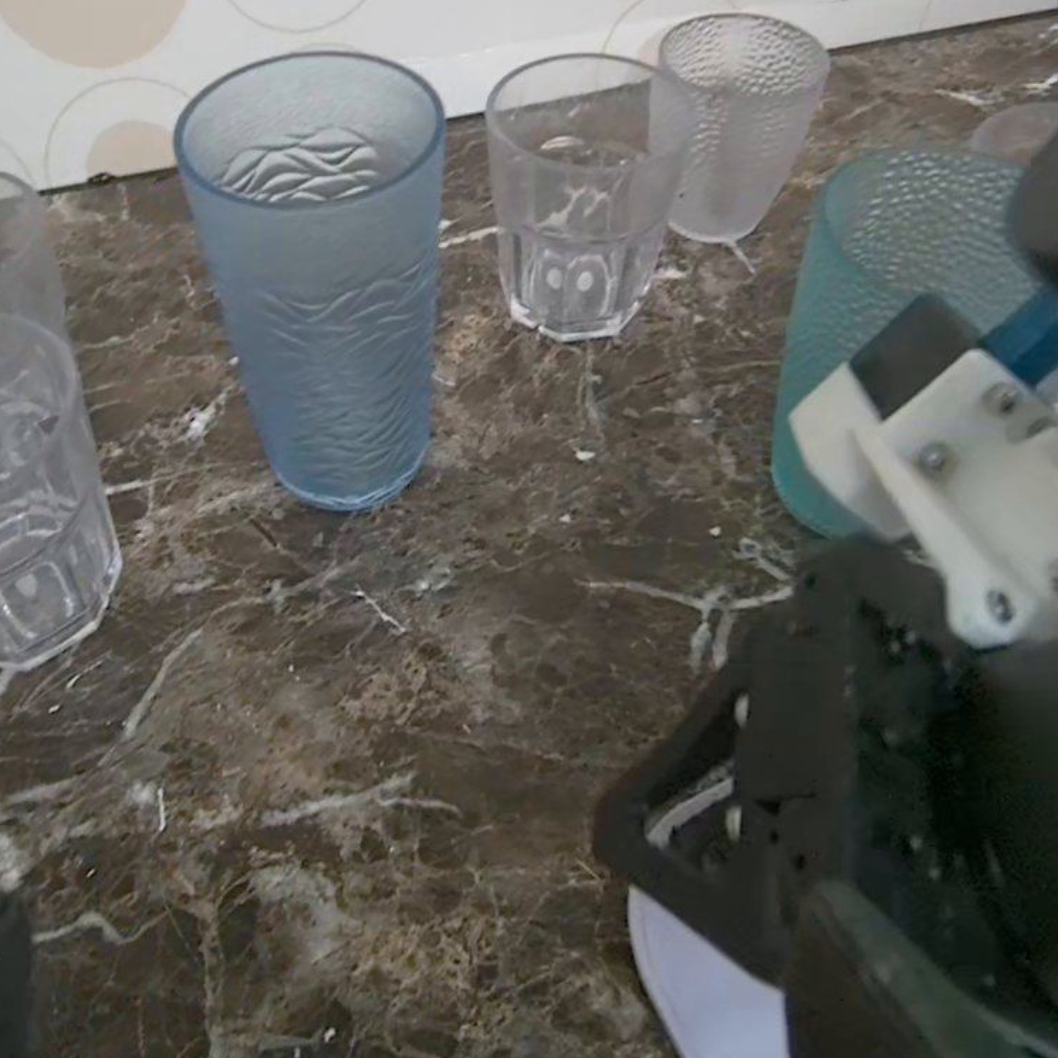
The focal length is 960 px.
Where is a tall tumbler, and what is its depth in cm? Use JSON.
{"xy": [317, 293], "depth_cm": 28.8}
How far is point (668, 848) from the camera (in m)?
0.212
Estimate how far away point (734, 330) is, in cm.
42.9
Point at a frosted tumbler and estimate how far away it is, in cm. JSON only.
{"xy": [740, 129], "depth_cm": 41.7}
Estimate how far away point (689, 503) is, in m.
0.366
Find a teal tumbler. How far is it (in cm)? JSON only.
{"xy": [892, 232], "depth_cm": 29.2}
